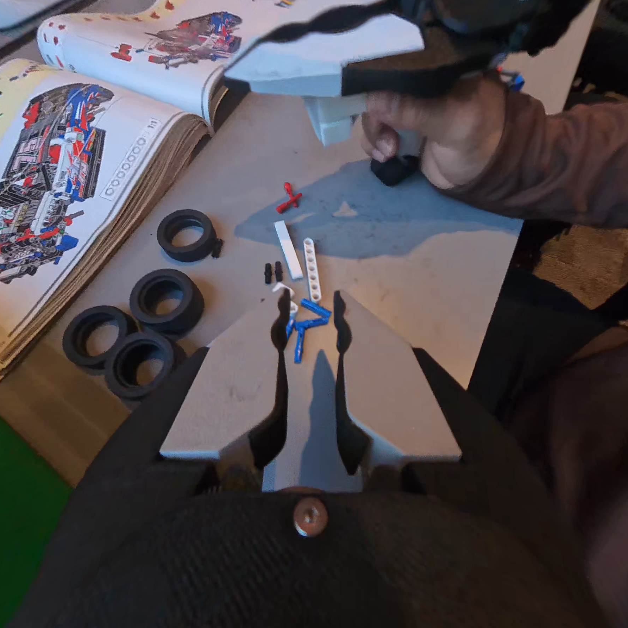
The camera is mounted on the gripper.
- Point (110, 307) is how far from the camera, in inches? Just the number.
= 7.7
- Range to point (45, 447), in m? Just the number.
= 0.173
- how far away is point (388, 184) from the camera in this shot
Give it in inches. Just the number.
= 10.1
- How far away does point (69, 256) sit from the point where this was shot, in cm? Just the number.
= 20.8
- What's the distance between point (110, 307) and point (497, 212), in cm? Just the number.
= 31.2
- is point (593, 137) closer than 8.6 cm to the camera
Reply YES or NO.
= NO
